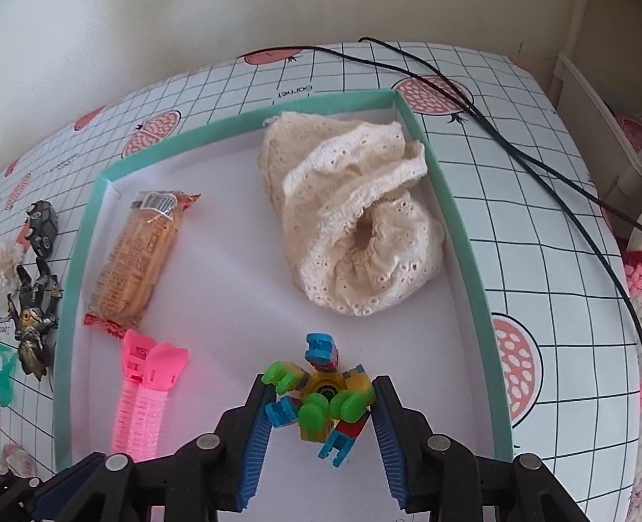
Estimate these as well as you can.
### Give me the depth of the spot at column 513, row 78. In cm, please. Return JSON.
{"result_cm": 22.9}

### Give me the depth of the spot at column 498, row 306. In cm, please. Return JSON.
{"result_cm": 14.1}

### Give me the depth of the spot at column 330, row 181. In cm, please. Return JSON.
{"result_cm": 13.2}

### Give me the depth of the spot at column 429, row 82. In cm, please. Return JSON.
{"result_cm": 22.0}

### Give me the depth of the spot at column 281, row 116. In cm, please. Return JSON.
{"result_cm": 16.6}

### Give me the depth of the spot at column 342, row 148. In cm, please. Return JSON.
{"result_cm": 13.3}

